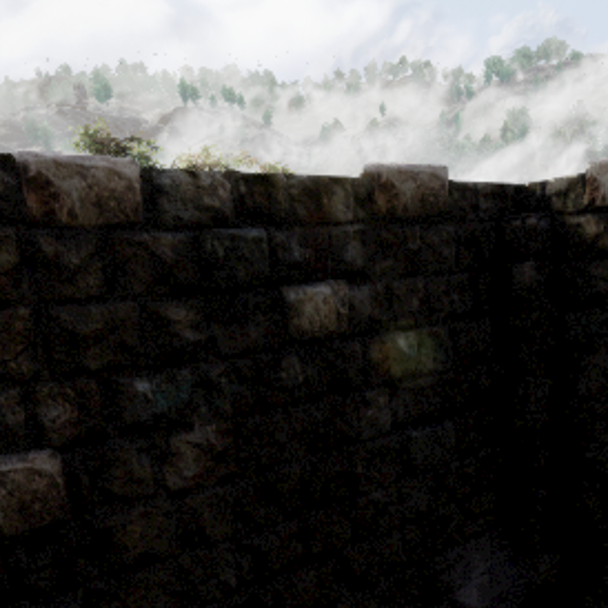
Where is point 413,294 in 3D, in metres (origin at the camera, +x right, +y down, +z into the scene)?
(0.91, -0.06, 5.94)

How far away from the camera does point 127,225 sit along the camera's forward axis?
4.51m

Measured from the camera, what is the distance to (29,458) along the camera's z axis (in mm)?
4165

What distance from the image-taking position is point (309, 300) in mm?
5244

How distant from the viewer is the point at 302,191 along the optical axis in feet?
17.4

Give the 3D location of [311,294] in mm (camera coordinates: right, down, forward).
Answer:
(76, -40, 5251)

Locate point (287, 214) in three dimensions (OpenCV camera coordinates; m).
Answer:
(-0.08, -0.57, 5.22)

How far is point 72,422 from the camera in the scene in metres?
4.37

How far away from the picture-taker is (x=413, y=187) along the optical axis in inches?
230

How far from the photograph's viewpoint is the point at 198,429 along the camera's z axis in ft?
15.8

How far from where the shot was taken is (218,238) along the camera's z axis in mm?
4792

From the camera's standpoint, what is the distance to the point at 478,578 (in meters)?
6.39
